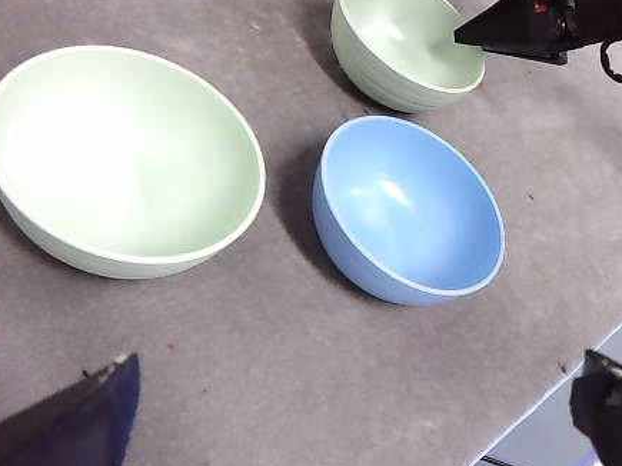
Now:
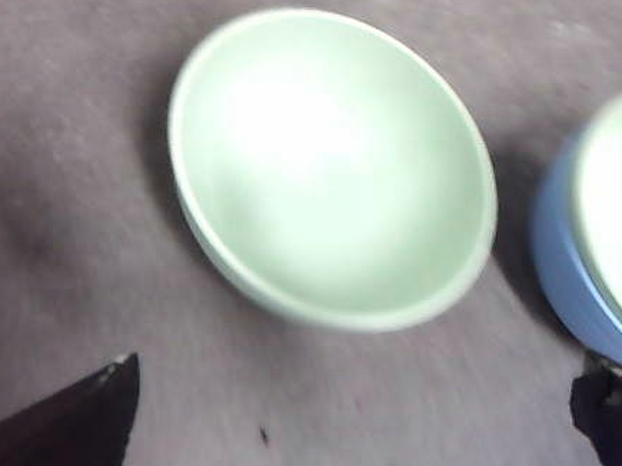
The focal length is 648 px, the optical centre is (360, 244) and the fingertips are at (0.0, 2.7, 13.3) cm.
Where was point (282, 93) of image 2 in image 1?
[82, 114]
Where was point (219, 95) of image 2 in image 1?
[24, 113]
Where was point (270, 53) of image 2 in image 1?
[65, 82]
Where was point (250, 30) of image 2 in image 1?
[43, 63]
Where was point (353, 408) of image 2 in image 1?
[166, 350]
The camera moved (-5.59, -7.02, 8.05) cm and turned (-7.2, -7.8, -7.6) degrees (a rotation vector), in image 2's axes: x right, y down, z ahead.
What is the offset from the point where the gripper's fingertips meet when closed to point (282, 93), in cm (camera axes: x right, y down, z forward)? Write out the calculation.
In image 1: (82, 114)
Lens distortion: small
Without the rotation = (82, 114) rotated by (7.2, 7.8, 7.6) degrees = (198, 5)
Parallax in y = 5 − 93 = -88 px
Pixels from centre = 5 − 244 = -239 px
Depth = (focal length × move down − pixels from centre × move ahead) ÷ parallax = (648 × (-7.02) − (-239) × 8.05) ÷ (-88) = (-4548.96 − (-1923.95)) ÷ (-88) = -2625.01 ÷ (-88) = 29.8 cm
Right of the camera = (x − centre x) × depth ÷ focal length = (282 − 360) × 29.8 ÷ 648 = -3.6 cm
Down from the camera = (y − centre y) × depth ÷ focal length = (93 − 244) × 29.8 ÷ 648 = -6.9 cm
From the fingertips = (right, down, depth) − fingertips = (-3.6, -6.9, 29.8) − (0.0, 2.7, 13.3) = (-3.6, -9.6, 16.5) cm
Between the fingers? no
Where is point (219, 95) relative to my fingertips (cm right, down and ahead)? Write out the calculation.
In image 1: (24, 113)
Lens distortion: small
Without the rotation = (24, 113) rotated by (7.2, 7.8, 7.6) degrees = (144, -1)
Parallax in y = -1 − 95 = -96 px
Pixels from centre = -1 − 244 = -245 px
Depth = (focal length × move down − pixels from centre × move ahead) ÷ parallax = (648 × (-7.02) − (-245) × 8.05) ÷ (-96) = (-4548.96 − (-1972.25)) ÷ (-96) = -2576.71 ÷ (-96) = 26.8 cm
Right of the camera = (x − centre x) × depth ÷ focal length = (219 − 360) × 26.8 ÷ 648 = -5.8 cm
Down from the camera = (y − centre y) × depth ÷ focal length = (95 − 244) × 26.8 ÷ 648 = -6.2 cm
From the fingertips = (right, down, depth) − fingertips = (-5.8, -6.2, 26.8) − (0.0, 2.7, 13.3) = (-5.8, -8.9, 13.5) cm
Between the fingers? no
